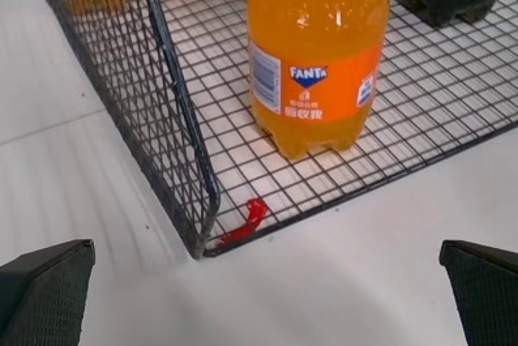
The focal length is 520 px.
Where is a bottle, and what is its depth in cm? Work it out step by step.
Location: (313, 15)
Edge pixels: (249, 28), (386, 28)
Size in pixels = 386 - 249 = 137 px
True size ≈ 5.9 cm
Distance = focal length × true size / size in pixels = 520 × 5.9 / 137 = 22.4 cm
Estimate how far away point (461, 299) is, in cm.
9.7
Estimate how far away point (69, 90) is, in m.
0.31
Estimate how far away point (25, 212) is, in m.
0.26
